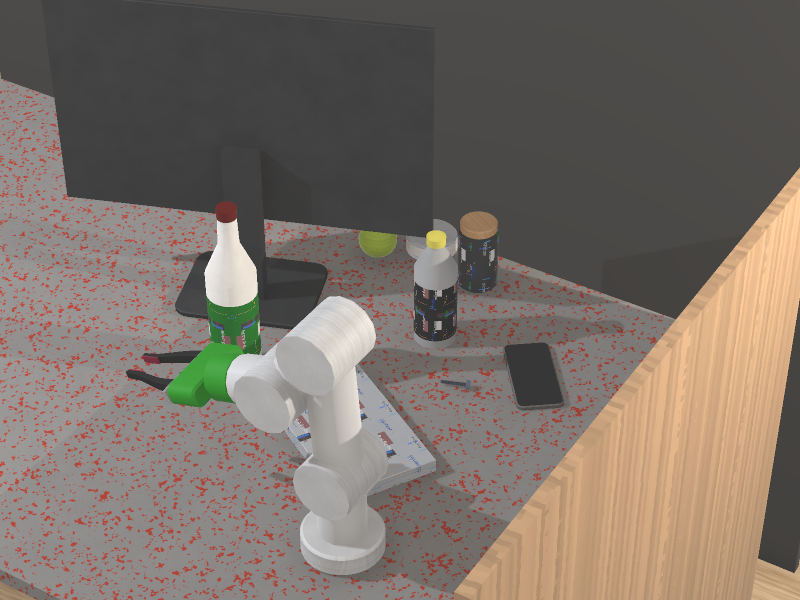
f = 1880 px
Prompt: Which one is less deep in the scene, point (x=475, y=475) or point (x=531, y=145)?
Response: point (x=475, y=475)

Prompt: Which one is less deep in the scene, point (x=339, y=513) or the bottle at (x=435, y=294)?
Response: point (x=339, y=513)

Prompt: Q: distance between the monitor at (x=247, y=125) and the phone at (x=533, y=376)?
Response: 0.57 m

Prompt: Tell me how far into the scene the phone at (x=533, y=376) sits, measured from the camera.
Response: 2.84 m

